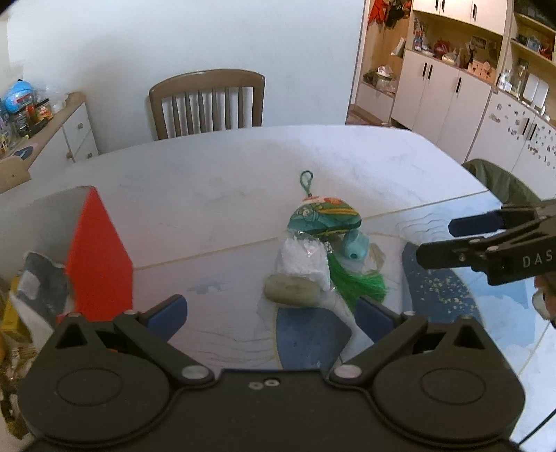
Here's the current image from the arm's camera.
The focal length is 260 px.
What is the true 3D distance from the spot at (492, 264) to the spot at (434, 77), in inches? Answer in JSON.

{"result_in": 94.3}

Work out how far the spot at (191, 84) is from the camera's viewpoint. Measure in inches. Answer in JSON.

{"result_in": 32.1}

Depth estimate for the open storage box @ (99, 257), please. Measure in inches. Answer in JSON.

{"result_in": 6.6}

